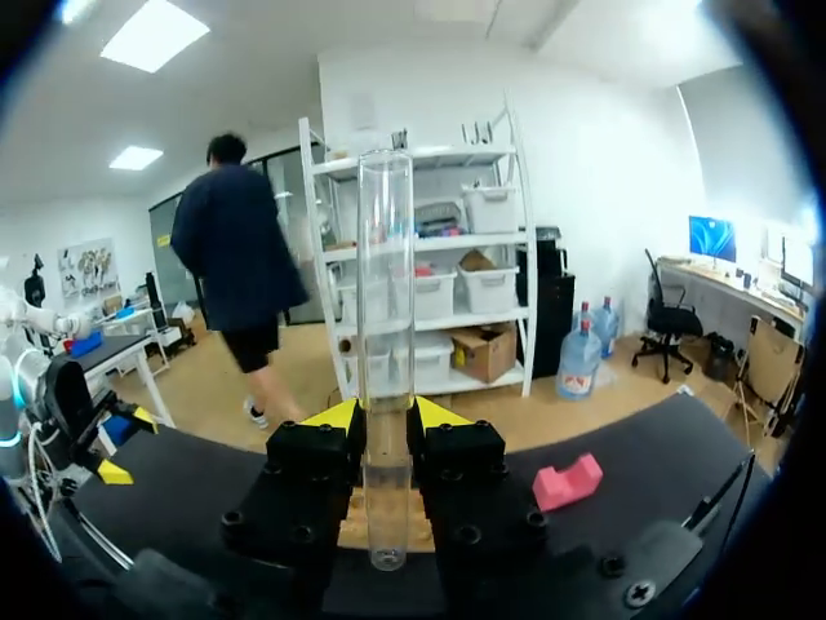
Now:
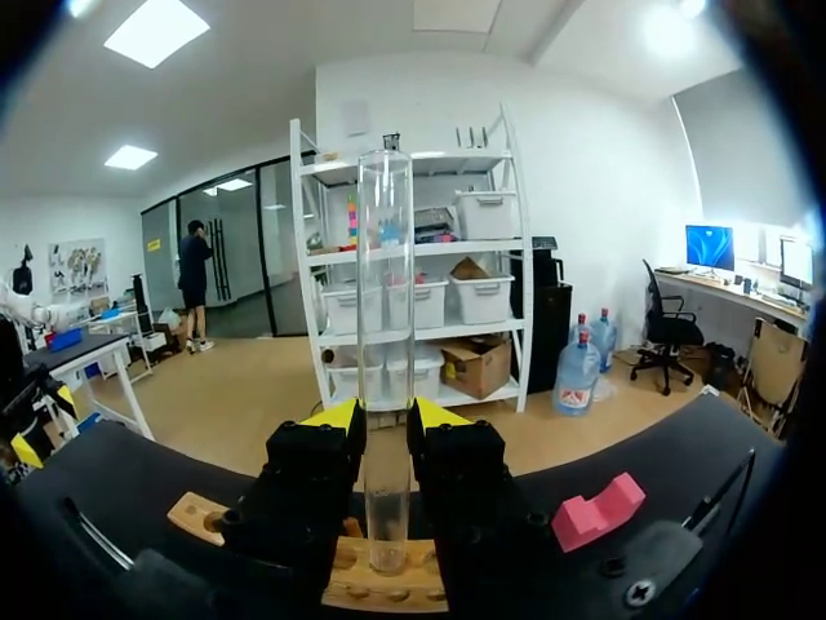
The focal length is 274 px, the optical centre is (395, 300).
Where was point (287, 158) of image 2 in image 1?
[294, 150]
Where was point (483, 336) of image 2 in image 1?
[490, 324]
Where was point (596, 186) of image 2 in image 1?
[600, 177]
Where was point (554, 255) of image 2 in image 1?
[558, 245]
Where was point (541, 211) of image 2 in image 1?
[546, 202]
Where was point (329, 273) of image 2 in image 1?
[342, 266]
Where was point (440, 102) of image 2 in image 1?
[445, 95]
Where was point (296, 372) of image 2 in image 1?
[313, 359]
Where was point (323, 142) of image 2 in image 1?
[330, 136]
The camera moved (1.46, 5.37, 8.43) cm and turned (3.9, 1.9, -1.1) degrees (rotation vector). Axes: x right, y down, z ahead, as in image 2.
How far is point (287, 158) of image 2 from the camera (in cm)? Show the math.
Same point in image 1: (294, 150)
Lens distortion: too large to triangulate
Estimated depth ~ 286.4 cm
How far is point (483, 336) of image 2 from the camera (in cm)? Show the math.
Same point in image 1: (490, 324)
Lens distortion: small
Without the rotation = (490, 324) rotated by (-3.9, -1.9, 1.1) degrees = (480, 344)
Parallax in y = 344 - 336 = 8 px, too small to triangulate
Estimated depth ~ 154.8 cm
